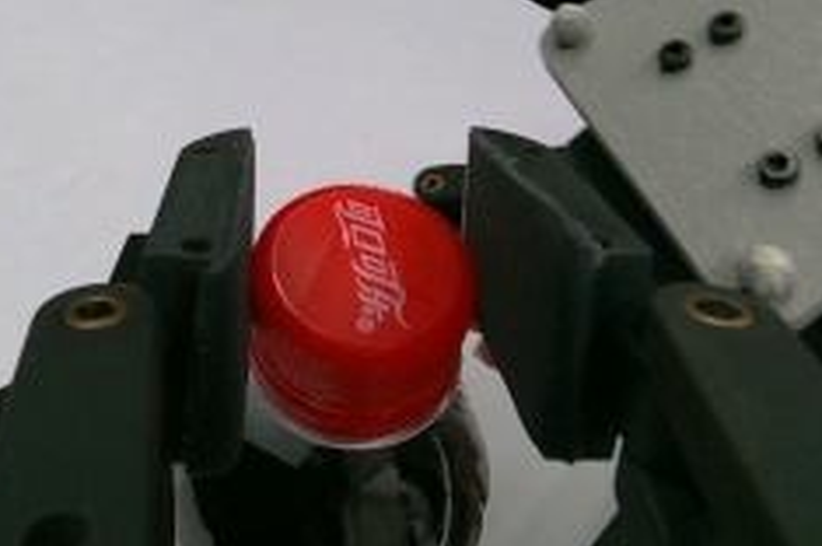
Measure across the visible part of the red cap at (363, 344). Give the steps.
Physical size ≈ 3.8 cm
Edges: (363, 187), (363, 446)
Size in the image = 446 − 187 = 259 px
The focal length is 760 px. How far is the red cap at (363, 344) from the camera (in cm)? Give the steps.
Depth = focal length × physical size ÷ size in the image = 760 × 3.8 ÷ 259 = 11.2 cm
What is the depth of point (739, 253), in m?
0.088
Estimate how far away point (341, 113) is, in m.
0.421
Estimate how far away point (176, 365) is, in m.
0.080
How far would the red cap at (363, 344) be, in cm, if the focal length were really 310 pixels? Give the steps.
Depth = focal length × physical size ÷ size in the image = 310 × 3.8 ÷ 259 = 4.5 cm
